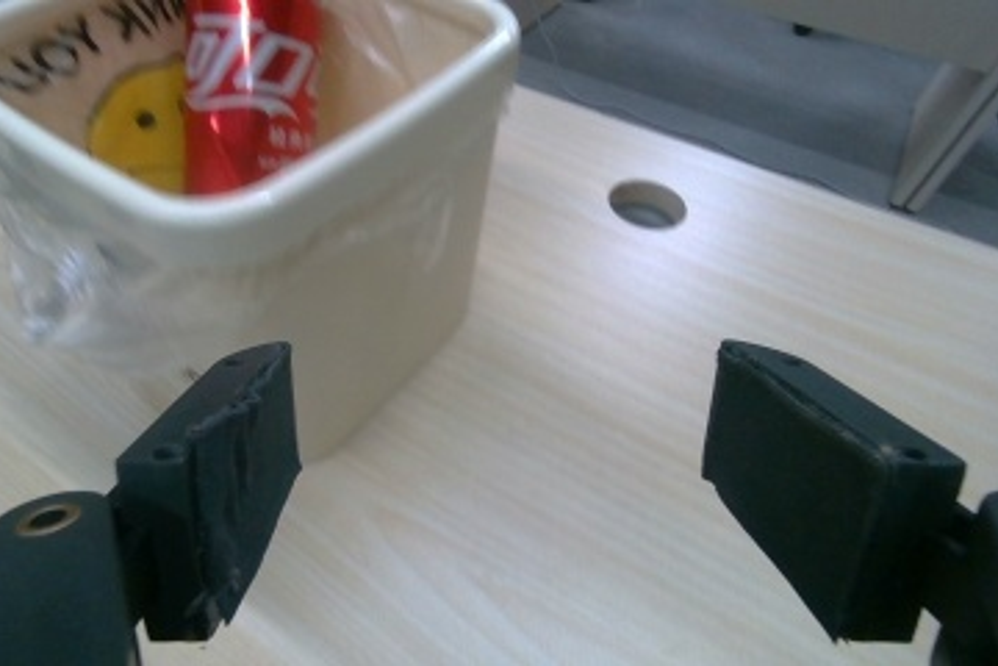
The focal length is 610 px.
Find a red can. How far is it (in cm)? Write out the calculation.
Pixel: (253, 37)
Endpoints: (187, 97), (314, 97)
Size in the image = 314 - 187 = 127 px
Real size ≈ 5.1 cm
Depth = focal length * real size / size in the image = 610 * 5.1 / 127 = 24.5 cm
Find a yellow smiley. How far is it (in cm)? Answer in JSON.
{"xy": [137, 123], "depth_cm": 27.0}
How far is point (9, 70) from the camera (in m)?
0.217
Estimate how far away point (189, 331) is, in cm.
17.7
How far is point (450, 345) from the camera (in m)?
0.308
